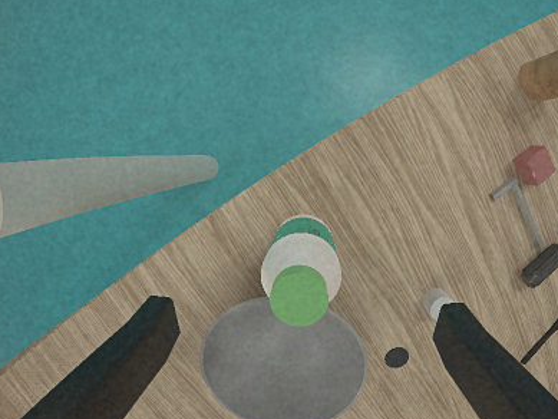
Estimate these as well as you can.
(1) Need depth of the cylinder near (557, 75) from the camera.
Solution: The cylinder near (557, 75) sits about 184 millimeters away.
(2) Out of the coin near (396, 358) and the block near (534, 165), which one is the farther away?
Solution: Looks like the coin.
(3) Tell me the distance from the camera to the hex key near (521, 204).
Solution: Somewhere near 250 millimeters.
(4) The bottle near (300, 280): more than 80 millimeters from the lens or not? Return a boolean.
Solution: true
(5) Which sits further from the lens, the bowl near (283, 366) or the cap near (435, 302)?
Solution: The bowl, by depth.
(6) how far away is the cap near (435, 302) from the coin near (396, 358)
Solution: Around 74 millimeters, point to point.
